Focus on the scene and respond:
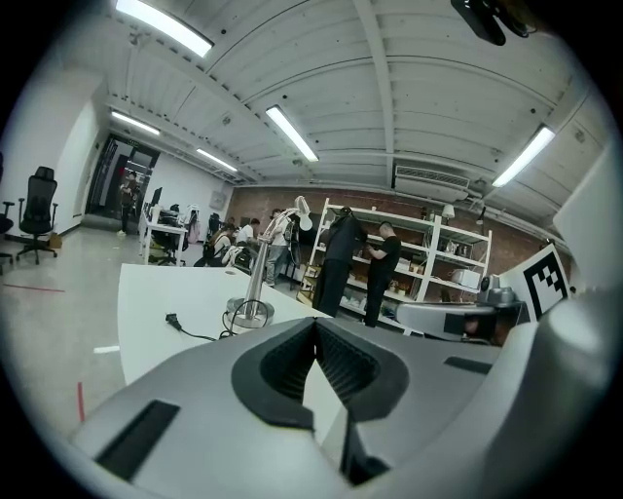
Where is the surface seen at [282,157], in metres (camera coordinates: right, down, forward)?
(-0.647, -2.064, 2.964)

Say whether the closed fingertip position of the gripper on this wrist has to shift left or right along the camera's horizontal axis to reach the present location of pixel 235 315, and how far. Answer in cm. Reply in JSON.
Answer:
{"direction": "left", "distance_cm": 20.7}

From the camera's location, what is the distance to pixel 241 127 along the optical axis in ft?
7.111

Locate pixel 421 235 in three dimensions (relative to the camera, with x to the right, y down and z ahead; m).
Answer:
(2.112, -0.259, 2.417)

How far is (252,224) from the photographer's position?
127.55 inches

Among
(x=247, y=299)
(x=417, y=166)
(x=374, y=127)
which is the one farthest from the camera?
(x=417, y=166)

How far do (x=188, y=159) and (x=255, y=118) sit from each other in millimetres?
3056

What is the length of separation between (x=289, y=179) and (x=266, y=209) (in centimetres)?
110.1

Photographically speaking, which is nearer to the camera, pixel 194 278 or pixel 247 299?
pixel 247 299

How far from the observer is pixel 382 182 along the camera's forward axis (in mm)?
2950

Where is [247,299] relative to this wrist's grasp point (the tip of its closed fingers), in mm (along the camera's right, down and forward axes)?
(-193, 94, 283)

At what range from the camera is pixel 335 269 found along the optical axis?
1573mm

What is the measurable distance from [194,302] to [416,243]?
3157 mm

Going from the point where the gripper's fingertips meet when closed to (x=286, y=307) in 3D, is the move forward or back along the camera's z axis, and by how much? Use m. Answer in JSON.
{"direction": "forward", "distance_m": 0.438}

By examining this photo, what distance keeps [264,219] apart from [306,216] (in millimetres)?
3912

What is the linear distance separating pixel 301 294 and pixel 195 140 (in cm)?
423.3

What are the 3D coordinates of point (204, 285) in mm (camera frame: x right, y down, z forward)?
(-420, 143, 496)

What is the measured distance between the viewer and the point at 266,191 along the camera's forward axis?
14.188 ft

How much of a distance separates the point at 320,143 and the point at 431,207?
253.6 centimetres

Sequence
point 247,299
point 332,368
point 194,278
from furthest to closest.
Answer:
1. point 194,278
2. point 247,299
3. point 332,368

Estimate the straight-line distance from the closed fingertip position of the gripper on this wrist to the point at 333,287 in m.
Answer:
1.515

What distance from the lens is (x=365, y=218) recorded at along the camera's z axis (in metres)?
2.782

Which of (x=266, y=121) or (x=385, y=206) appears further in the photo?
(x=385, y=206)

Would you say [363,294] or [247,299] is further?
[363,294]

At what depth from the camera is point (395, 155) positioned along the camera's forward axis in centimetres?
182.9

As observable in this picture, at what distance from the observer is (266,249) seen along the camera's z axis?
407 mm

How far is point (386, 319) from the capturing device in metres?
2.197
